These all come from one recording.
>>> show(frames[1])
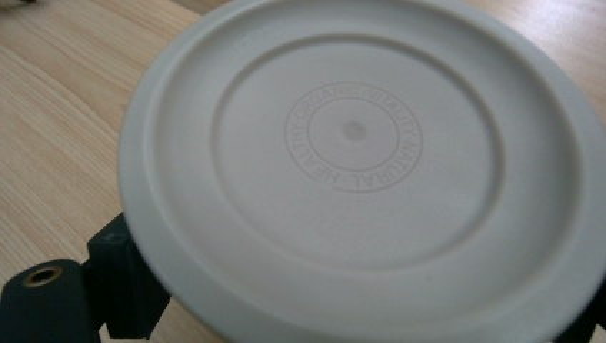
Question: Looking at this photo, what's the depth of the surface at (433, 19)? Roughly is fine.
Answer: 9 centimetres

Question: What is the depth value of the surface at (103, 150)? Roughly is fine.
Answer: 16 centimetres

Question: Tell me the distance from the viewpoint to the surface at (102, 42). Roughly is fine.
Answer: 21 centimetres

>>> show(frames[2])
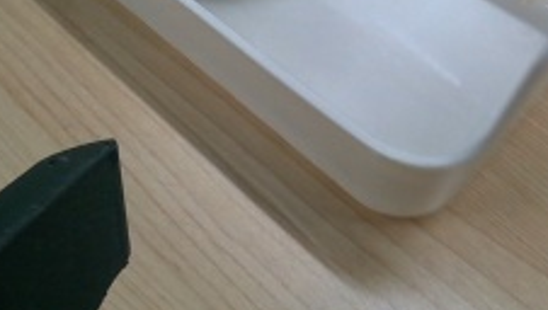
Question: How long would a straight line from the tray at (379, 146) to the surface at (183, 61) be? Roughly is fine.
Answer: 11 centimetres

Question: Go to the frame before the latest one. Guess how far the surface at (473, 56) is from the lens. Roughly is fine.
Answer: 9 centimetres

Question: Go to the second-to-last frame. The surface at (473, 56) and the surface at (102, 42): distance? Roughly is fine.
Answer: 23 centimetres

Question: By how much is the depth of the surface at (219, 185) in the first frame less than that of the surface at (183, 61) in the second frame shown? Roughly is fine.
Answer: 14 centimetres

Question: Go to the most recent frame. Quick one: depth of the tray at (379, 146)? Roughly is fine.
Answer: 13 centimetres

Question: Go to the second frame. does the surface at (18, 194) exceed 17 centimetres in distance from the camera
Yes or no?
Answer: no

